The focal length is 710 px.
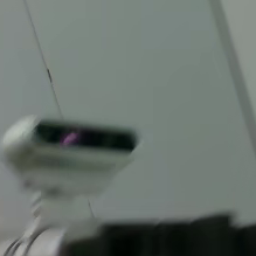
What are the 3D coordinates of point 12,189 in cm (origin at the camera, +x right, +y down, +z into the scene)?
(-23.3, 12.5, 145.0)

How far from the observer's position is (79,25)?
4.701ft

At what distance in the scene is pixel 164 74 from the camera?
144.6 cm

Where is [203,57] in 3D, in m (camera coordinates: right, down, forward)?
(0.156, -0.145, 1.447)

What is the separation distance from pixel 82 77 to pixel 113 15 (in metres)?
0.141

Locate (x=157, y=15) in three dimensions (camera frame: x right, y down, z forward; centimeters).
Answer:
(6.0, -22.9, 143.7)

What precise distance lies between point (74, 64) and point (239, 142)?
375mm

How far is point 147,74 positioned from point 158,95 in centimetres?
4.8

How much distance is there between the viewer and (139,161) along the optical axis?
4.775 ft

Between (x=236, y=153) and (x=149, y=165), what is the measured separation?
0.602ft

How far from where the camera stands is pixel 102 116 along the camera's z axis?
1447 mm

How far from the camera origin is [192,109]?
1452 mm

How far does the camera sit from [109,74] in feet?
4.732

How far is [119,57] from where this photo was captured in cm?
144.1

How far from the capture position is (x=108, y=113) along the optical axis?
1447mm

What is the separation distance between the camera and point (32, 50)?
143.4 cm
